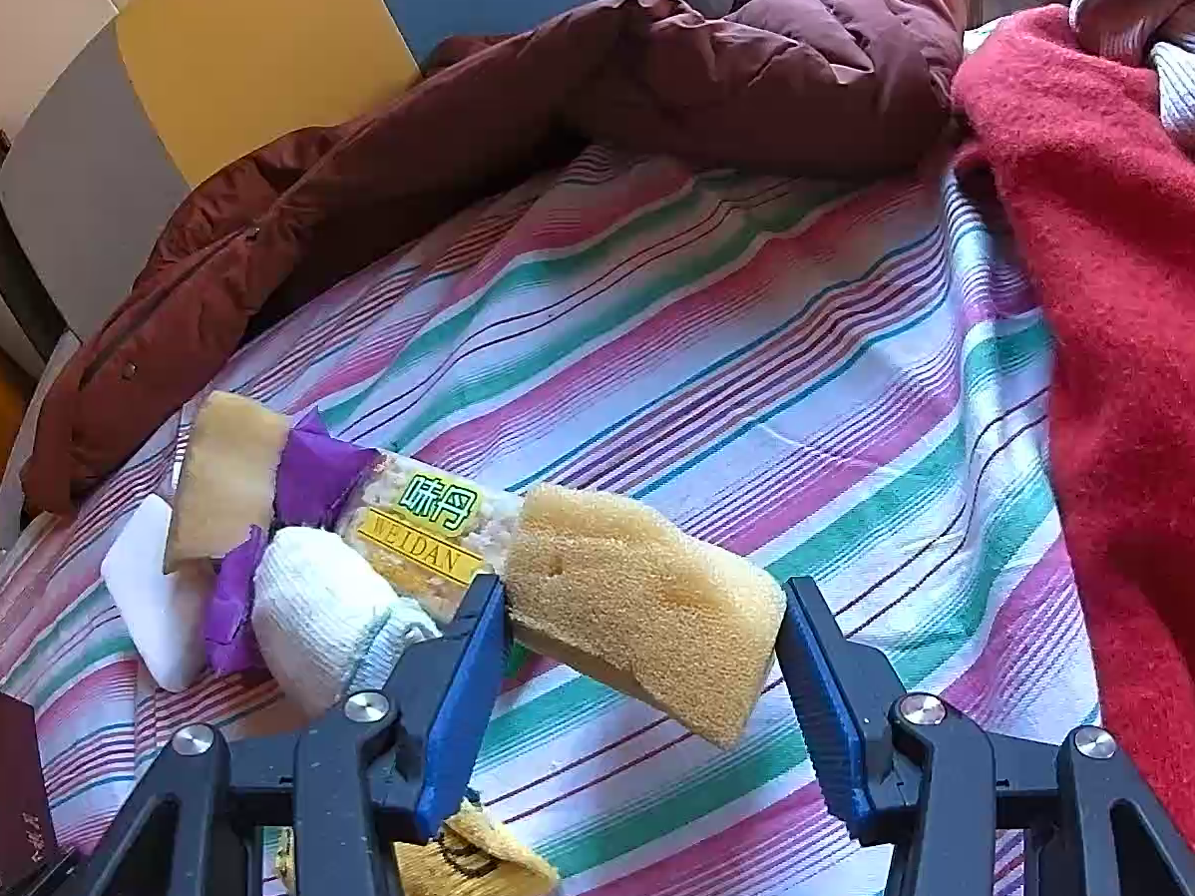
the yellow sponge seen at (669, 618) width (real) - 1.2 inches
distance camera to the yellow sponge seen at (669, 618) - 3.8 inches
